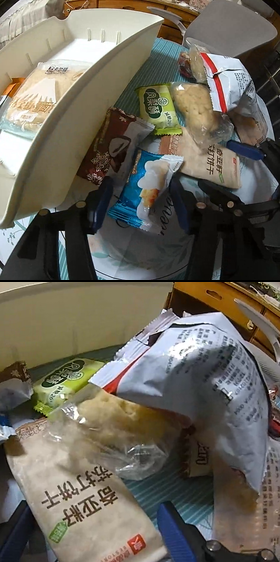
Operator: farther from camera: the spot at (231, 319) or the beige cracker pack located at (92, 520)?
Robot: The spot at (231, 319)
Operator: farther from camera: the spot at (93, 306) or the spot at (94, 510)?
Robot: The spot at (93, 306)
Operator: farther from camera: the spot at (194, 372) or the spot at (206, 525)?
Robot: The spot at (206, 525)
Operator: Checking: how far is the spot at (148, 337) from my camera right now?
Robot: 0.115 meters
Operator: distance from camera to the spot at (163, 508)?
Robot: 0.110 meters
